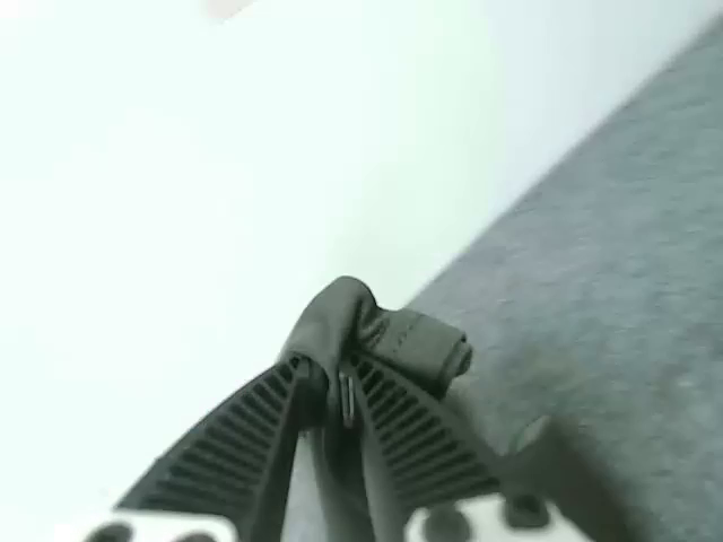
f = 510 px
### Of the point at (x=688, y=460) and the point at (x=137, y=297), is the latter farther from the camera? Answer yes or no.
yes

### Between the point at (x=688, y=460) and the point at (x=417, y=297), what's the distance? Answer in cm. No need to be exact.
22 centimetres

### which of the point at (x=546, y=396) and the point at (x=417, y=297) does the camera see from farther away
the point at (x=417, y=297)

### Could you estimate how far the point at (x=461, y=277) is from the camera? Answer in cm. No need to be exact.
46 centimetres

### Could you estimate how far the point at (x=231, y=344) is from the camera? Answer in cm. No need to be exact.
51 centimetres

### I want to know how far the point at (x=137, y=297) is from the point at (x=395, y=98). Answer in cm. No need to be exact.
29 centimetres

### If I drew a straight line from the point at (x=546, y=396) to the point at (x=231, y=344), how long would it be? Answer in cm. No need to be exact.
29 centimetres

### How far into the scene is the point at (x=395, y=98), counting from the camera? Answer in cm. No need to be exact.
47 centimetres

